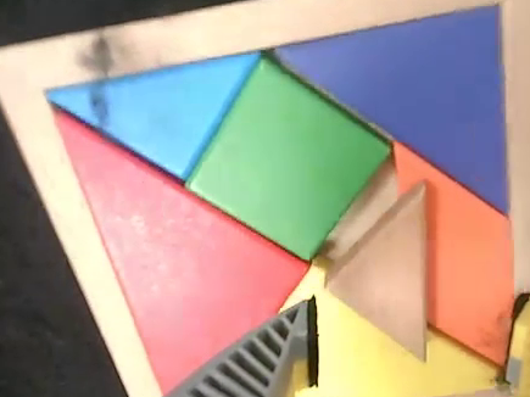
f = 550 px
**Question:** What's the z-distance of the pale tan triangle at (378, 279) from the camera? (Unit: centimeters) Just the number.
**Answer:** 13.9

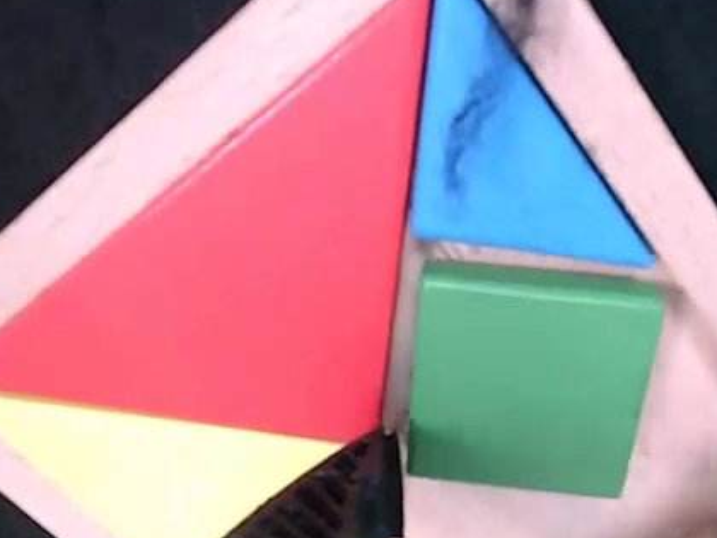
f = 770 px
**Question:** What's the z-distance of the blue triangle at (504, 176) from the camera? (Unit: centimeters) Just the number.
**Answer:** 10.4

